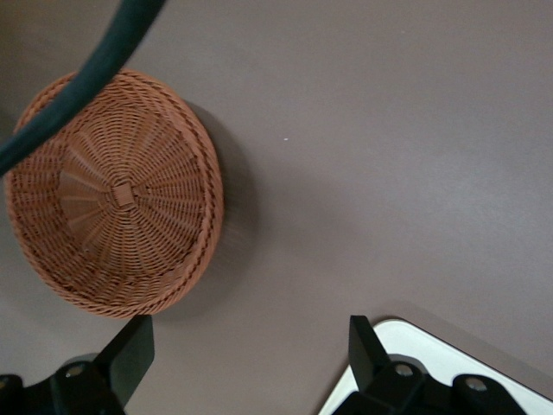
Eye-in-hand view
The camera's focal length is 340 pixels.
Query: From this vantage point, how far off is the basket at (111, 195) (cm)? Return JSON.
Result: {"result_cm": 42.9}
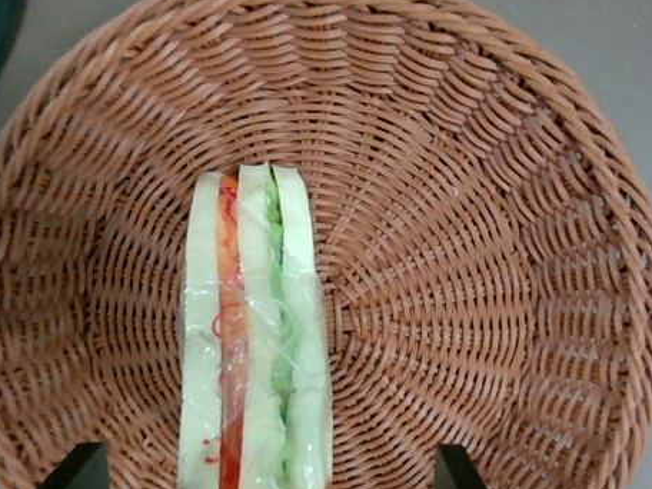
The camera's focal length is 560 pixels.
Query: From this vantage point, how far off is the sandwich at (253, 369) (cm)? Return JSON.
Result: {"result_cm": 18.1}
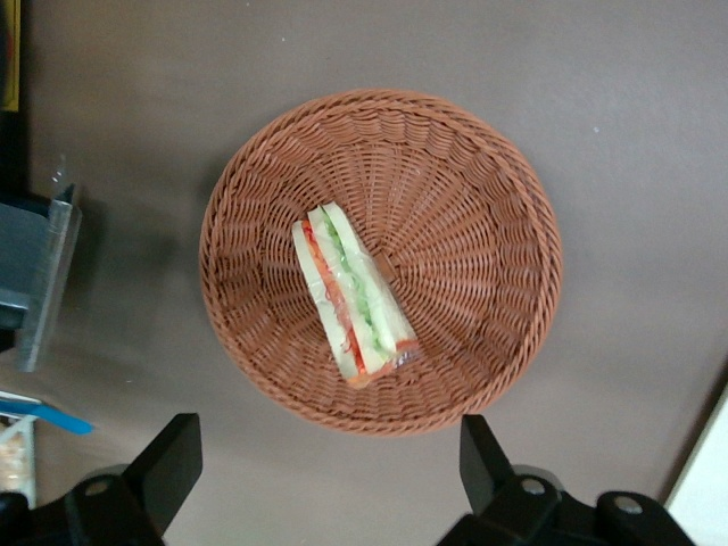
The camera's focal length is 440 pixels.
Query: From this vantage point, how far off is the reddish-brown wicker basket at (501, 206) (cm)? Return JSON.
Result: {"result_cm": 35.4}
